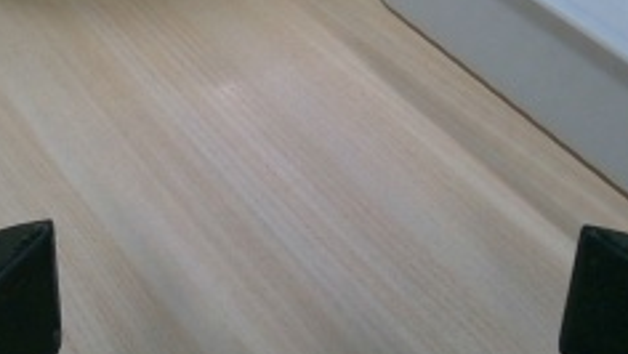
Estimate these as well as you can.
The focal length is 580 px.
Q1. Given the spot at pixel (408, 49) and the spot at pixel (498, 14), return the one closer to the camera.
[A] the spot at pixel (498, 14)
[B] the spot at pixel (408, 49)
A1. A

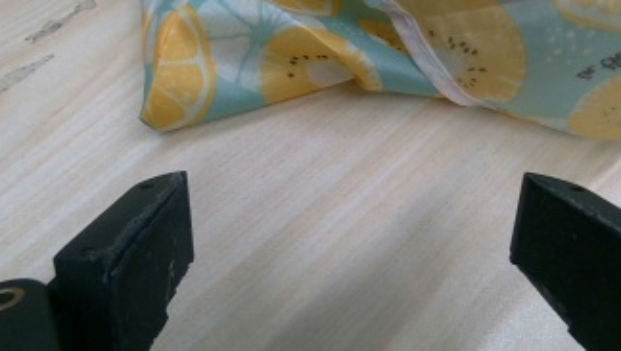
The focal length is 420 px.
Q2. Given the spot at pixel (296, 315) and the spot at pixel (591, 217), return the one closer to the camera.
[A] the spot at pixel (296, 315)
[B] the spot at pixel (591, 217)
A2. B

